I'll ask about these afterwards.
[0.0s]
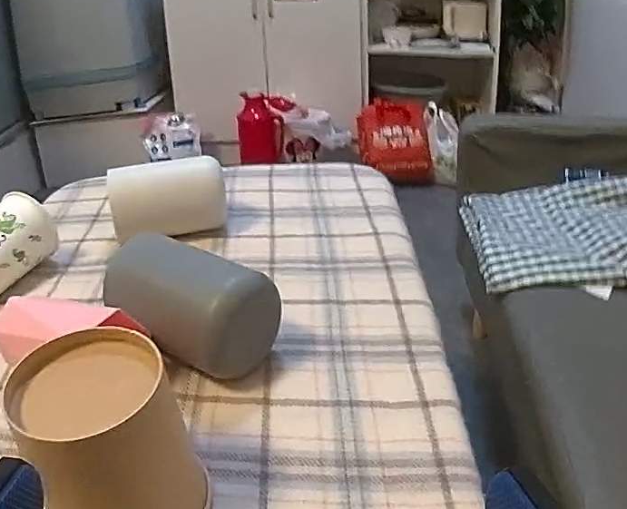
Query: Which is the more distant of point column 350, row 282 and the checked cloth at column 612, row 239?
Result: It's the checked cloth at column 612, row 239.
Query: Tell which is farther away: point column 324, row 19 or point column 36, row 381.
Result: point column 324, row 19
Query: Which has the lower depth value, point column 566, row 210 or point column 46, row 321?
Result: The closer one is point column 46, row 321.
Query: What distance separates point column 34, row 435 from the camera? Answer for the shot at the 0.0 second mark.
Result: Roughly 19 cm from the viewpoint.
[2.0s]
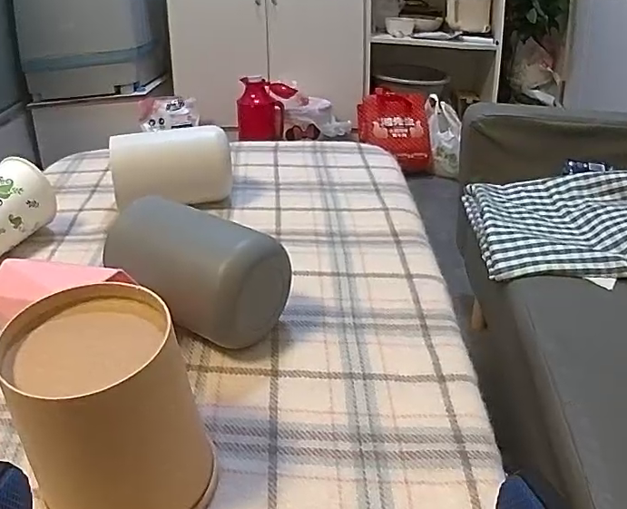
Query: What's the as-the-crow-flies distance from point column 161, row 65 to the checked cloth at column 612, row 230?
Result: About 175 cm.
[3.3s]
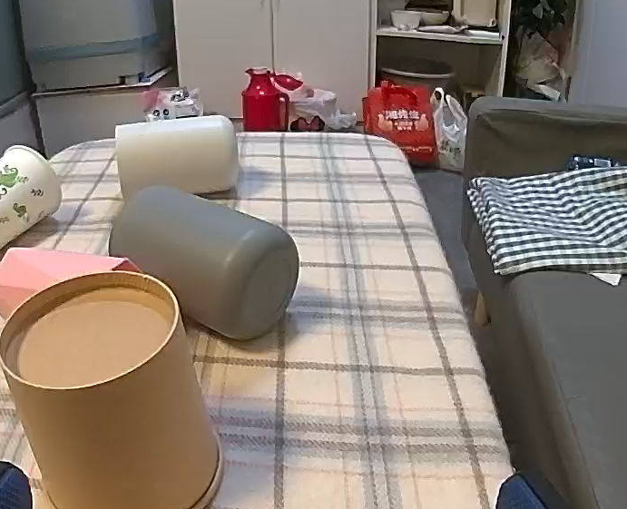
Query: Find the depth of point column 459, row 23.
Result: 193 cm from the camera.
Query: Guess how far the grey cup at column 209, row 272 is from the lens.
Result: I'd estimate 30 cm.
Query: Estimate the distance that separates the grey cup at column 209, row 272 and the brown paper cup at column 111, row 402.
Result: approx 13 cm
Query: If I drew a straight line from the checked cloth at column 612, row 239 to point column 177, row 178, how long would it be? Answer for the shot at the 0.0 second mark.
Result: Looks like 71 cm.
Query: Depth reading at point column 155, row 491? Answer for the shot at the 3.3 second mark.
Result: 20 cm, roughly.
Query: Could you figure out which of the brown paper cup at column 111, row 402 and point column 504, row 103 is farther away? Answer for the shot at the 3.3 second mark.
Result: Point column 504, row 103 is farther.
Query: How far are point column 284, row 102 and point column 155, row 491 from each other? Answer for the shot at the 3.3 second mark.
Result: ~159 cm
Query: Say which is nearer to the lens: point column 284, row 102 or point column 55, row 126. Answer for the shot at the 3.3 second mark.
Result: Pretty sure it's point column 284, row 102.
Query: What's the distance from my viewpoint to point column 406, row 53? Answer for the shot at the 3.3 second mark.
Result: Roughly 204 cm from the viewpoint.
